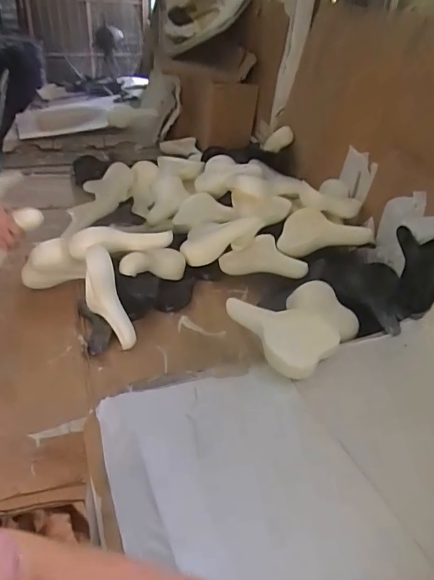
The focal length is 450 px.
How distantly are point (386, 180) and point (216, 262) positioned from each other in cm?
55.3

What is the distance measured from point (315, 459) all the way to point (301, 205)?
0.91 meters

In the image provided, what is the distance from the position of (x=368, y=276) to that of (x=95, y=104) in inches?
72.29

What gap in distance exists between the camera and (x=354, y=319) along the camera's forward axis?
1.06 m

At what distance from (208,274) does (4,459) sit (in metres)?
0.72

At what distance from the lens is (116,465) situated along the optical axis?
27.42 inches

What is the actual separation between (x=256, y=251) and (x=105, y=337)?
0.51m

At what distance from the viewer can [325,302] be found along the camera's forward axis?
1049 mm

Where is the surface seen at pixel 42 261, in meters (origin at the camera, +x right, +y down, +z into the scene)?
(-0.444, -0.073, 1.154)

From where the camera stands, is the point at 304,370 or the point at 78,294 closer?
the point at 304,370

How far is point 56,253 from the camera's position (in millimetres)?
1132

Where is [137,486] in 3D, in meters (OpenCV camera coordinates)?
(-0.121, 0.297, 0.686)

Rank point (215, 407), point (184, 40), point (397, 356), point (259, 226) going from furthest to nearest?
point (184, 40) > point (259, 226) > point (397, 356) > point (215, 407)

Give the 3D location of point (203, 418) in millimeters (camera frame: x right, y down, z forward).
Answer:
(-25, 229, 814)

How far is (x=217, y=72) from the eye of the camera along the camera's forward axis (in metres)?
1.95

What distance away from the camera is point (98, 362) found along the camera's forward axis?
1.06 meters

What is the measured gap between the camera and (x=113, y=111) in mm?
2296

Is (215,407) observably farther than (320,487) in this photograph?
Yes

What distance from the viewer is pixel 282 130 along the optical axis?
186.3 centimetres

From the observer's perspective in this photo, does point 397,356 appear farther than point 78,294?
No

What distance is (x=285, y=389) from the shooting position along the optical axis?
865 millimetres

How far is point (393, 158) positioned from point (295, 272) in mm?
432

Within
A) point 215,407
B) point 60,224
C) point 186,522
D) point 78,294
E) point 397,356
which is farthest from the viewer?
point 60,224
